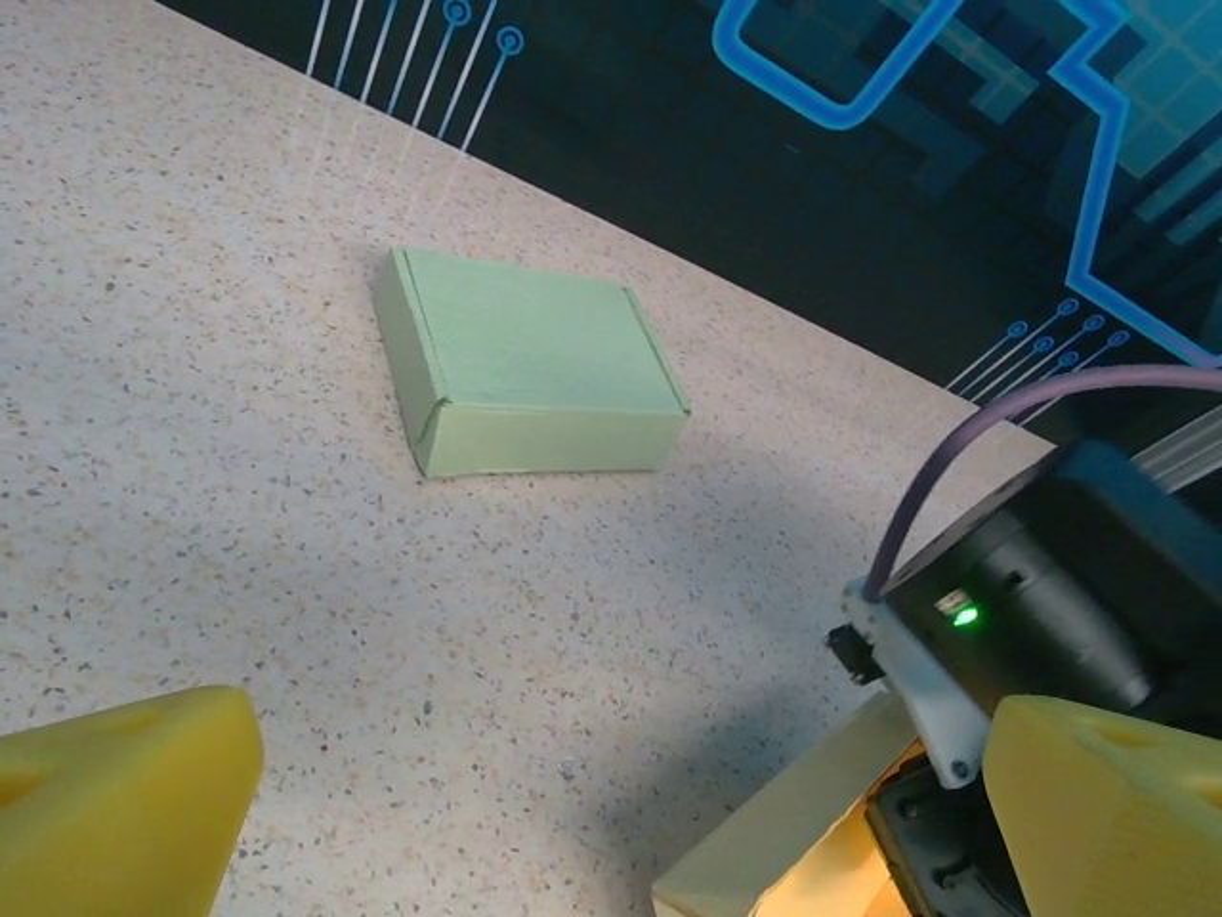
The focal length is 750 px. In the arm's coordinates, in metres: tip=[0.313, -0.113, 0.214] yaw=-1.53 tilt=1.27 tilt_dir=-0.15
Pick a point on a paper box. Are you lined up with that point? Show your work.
Paper box: pixel (795, 854)
Going straight down, the gripper lands: below the picture
Error right in the picture ~ 0.134 m
Error up in the picture ~ 0.029 m
Picture right, in the arm's axes = (cos(yaw), sin(yaw)) = (cos(-1.53), sin(-1.53)) = (0.041, -0.999)
Picture up, in the arm's axes = (-sin(yaw), cos(yaw)) = (0.999, 0.041)
Move = error right * picture right + error up * picture up = 0.134 * (0.041, -0.999) + 0.029 * (0.999, 0.041) = (0.034, -0.133) m
Target = tip + move = (0.313, -0.113) + (0.034, -0.133) = (0.347, -0.246) m
Distance to move = sqrt(0.034**2 + (-0.133)**2) = 0.137 m
Lined up (within 0.02 m)? 0.137 >= 0.02, so no
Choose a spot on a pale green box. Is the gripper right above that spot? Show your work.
Pale green box: pixel (524, 371)
Going straight down, the gripper lands: below the picture
Error right in the picture ~ 0.036 m
Error up in the picture ~ 0.244 m
Picture right, in the arm's axes = (cos(yaw), sin(yaw)) = (cos(-1.53), sin(-1.53)) = (0.041, -0.999)
Picture up, in the arm's axes = (-sin(yaw), cos(yaw)) = (0.999, 0.041)
Move = error right * picture right + error up * picture up = 0.036 * (0.041, -0.999) + 0.244 * (0.999, 0.041) = (0.245, -0.026) m
Target = tip + move = (0.313, -0.113) + (0.245, -0.026) = (0.558, -0.139) m
Distance to move = sqrt(0.245**2 + (-0.026)**2) = 0.246 m
Lined up (within 0.02 m)? 0.246 >= 0.02, so no
